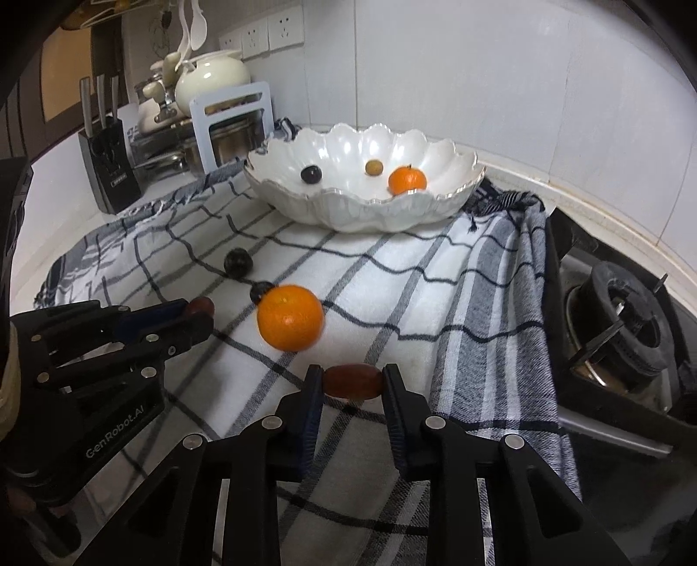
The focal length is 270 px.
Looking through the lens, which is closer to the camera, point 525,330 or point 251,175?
point 525,330

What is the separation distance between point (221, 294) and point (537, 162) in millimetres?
456

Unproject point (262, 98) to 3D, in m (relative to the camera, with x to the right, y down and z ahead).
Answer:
(-0.177, -0.395, 0.396)

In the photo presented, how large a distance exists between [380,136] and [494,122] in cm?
18.5

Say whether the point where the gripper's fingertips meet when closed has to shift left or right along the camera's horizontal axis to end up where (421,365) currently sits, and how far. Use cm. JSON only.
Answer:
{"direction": "right", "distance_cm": 4.4}

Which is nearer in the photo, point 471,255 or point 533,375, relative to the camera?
point 533,375

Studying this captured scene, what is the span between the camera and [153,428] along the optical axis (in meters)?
0.132

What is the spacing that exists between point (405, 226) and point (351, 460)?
7.58 inches

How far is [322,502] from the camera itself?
111mm

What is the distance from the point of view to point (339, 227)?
0.774ft

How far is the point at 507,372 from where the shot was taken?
137 mm

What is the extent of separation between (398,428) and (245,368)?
0.127m

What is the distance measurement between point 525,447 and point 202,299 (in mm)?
180

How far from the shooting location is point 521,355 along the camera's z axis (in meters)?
0.135

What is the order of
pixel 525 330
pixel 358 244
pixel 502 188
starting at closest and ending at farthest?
pixel 525 330 < pixel 358 244 < pixel 502 188

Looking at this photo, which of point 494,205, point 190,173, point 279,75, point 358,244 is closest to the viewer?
point 358,244

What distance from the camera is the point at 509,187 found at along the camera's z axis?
0.341m

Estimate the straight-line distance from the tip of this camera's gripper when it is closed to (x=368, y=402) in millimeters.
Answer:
35

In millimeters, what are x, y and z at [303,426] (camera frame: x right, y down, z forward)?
(-15, 39, 75)

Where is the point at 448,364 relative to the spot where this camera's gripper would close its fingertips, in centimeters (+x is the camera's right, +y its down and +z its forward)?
(5.7, 0.3, 2.3)

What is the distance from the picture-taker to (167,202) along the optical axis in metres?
0.355

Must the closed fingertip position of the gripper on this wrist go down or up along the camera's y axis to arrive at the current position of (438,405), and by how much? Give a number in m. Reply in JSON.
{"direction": "down", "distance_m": 0.021}

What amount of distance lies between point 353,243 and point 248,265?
10.3cm

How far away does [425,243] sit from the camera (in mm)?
256

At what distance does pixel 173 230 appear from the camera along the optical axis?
304 millimetres

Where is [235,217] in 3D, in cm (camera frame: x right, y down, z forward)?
(-14.9, -10.4, 31.0)

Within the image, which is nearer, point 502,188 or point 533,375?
point 533,375
